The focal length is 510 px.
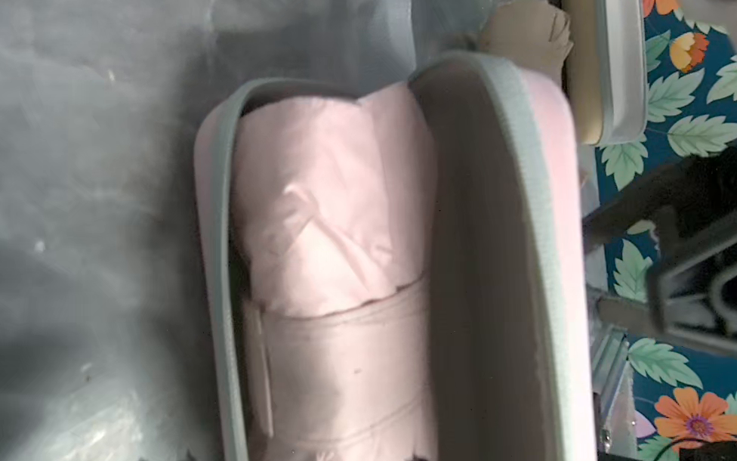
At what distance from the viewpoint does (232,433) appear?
0.401 ft

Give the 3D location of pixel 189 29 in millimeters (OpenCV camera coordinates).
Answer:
(-51, -53, 136)

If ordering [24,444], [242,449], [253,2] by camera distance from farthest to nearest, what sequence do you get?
[253,2] → [242,449] → [24,444]

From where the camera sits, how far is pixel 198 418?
0.137 m

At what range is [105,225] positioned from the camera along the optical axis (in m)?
0.114

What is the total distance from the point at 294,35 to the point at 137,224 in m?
0.088

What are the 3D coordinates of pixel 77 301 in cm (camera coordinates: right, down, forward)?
(-6.6, 1.5, 10.9)

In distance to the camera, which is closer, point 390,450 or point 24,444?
point 24,444

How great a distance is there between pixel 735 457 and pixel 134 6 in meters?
0.431

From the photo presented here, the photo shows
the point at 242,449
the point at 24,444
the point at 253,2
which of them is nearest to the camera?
the point at 24,444

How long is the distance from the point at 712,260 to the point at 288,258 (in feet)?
0.343

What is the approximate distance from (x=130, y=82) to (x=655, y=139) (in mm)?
689

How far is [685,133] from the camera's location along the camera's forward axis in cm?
65.1

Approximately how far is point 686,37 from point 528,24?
1.542 feet

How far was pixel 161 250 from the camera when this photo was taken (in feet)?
0.418

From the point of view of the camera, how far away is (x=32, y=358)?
0.101m

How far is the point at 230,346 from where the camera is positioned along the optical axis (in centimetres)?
12.0

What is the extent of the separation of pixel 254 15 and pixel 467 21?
7.28 inches

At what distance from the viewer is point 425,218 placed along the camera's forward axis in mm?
144

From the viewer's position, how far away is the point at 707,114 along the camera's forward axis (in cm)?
63.5

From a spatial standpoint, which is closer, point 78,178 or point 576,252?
point 78,178

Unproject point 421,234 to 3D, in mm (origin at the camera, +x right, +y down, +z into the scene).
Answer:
(13, 1, 142)
